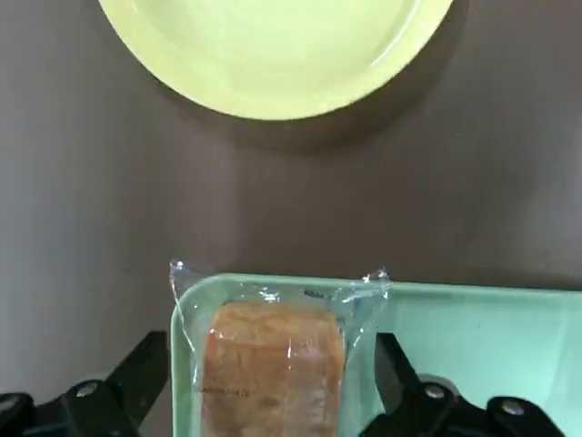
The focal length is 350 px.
* **fingertip-to-yellow plate at pixel <267, 59> displacement (inches):** 0.2 to the left; 5.2 up; 1.8 forward
